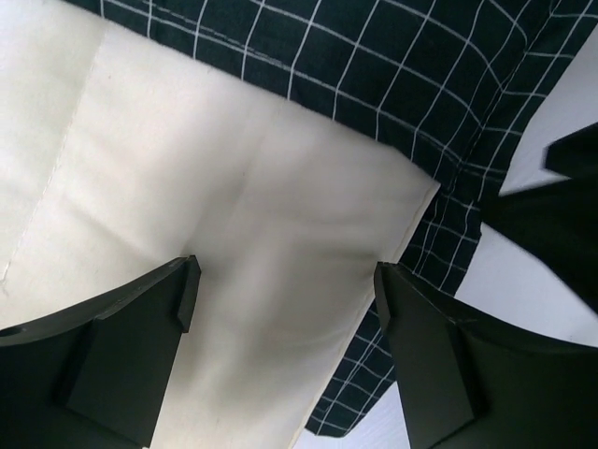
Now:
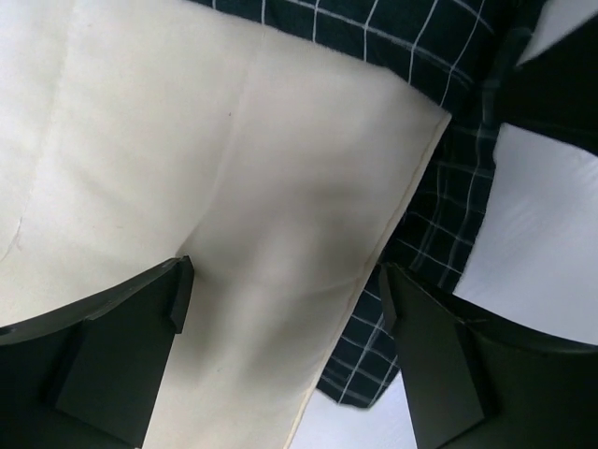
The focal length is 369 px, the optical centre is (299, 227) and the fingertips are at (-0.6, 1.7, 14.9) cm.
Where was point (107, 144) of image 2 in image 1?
[117, 191]
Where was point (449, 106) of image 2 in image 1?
[440, 177]
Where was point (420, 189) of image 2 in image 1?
[410, 244]
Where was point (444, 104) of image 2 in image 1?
[436, 176]
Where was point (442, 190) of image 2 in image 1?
[427, 246]
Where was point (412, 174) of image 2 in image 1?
[404, 232]
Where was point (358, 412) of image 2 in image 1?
[334, 441]
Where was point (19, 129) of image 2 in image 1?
[19, 171]
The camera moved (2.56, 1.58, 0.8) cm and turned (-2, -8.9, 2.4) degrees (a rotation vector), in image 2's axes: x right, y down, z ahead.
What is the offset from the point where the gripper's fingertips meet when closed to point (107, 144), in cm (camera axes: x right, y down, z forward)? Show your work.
In image 1: (117, 191)
Lens distortion: small
Without the rotation = (117, 191) rotated by (2, 8.9, -2.4) degrees = (182, 187)
Shift in x = 182 - 107 = 75 px
Pixels from centre = 182 - 299 = -117 px
Depth = (focal length * move right - pixels from centre * move ahead) / shift = (369 * 2.56 - (-117) * 0.8) / 75 = (944.64 - (-93.6)) / 75 = 1038.24 / 75 = 13.8 cm
Right of the camera = (x - centre x) * depth / focal length = (107 - 299) * 13.8 / 369 = -7.2 cm
Down from the camera = (y - centre y) * depth / focal length = (144 - 227) * 13.8 / 369 = -3.1 cm
Offset = (right, down, depth) - fingertips = (-7.2, -3.1, 13.8) - (-0.6, 1.7, 14.9) = (-6.6, -4.8, -1.1) cm
Would closing now pinch that exact spot? no
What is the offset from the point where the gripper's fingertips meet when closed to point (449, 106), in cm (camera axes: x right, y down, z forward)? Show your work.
In image 1: (440, 177)
Lens distortion: small
Without the rotation = (440, 177) rotated by (2, 8.9, -2.4) degrees = (509, 152)
Shift in x = 509 - 449 = 60 px
Pixels from centre = 509 - 299 = 210 px
Depth = (focal length * move right - pixels from centre * move ahead) / shift = (369 * 2.56 - 210 * 0.8) / 60 = (944.64 - 168) / 60 = 776.64 / 60 = 12.9 cm
Right of the camera = (x - centre x) * depth / focal length = (449 - 299) * 12.9 / 369 = 5.2 cm
Down from the camera = (y - centre y) * depth / focal length = (106 - 227) * 12.9 / 369 = -4.2 cm
Offset = (right, down, depth) - fingertips = (5.2, -4.2, 12.9) - (-0.6, 1.7, 14.9) = (5.8, -5.9, -2.0) cm
Would closing now pinch that exact spot? no
